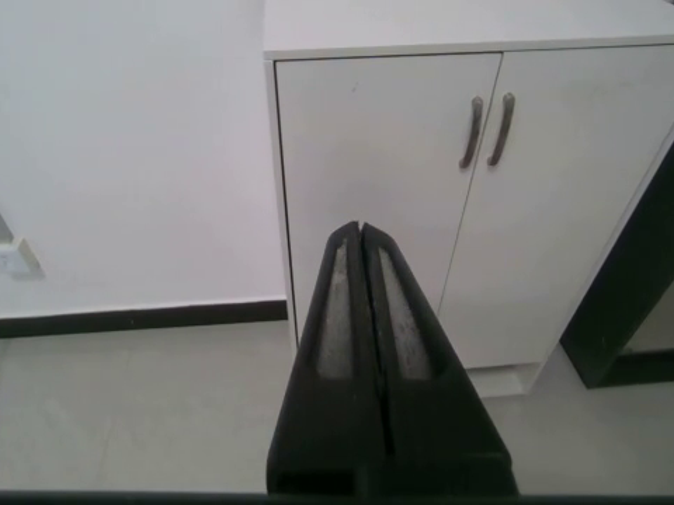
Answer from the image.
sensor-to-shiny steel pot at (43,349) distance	No shiny steel pot visible
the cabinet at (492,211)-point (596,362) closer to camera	The cabinet at (492,211)
